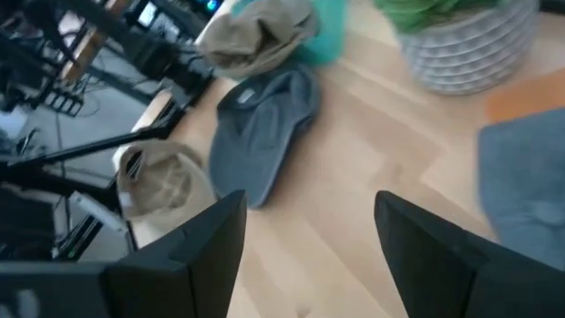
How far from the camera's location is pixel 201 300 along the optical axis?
64mm

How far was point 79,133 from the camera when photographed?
354.4 centimetres

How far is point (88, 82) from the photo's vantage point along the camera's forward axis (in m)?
1.884

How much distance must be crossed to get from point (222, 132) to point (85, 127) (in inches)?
147.32

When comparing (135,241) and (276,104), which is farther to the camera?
(135,241)

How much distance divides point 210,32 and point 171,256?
50.7 cm

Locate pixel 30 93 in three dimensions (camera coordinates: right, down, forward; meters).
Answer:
(-1.523, -0.396, 1.791)

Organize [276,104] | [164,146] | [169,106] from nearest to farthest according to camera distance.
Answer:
[276,104], [164,146], [169,106]

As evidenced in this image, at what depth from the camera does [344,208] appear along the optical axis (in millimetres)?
404

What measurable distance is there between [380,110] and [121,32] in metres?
0.528

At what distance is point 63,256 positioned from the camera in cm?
82.9

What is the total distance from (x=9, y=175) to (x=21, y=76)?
1621mm

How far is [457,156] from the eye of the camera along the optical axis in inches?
13.51

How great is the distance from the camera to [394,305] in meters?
0.330

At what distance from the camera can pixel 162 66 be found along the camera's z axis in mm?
655

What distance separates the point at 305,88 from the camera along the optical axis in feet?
1.607

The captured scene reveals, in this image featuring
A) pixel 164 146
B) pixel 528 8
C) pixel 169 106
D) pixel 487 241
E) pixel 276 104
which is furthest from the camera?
pixel 169 106

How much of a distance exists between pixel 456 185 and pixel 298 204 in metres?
0.213

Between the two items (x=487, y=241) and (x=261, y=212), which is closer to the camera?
(x=487, y=241)

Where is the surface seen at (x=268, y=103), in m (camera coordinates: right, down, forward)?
(-0.025, -0.100, 0.535)

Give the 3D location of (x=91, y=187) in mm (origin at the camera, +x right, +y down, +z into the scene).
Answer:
(-473, 70, 735)

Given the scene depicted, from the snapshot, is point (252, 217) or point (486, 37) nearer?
point (486, 37)

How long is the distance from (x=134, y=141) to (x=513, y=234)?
0.730 meters
